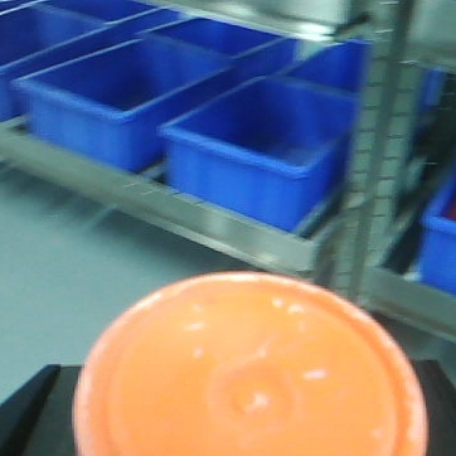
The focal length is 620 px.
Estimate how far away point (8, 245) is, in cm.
190.4
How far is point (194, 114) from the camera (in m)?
1.398
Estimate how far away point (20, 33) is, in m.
1.905
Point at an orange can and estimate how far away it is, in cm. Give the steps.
Location: (248, 406)
Edges: (73, 413), (426, 413)
Size in pixels = 426 - 73 = 353 px
True size ≈ 5.0 cm
Distance = focal length × true size / size in pixels = 620 × 5.0 / 353 = 8.8 cm
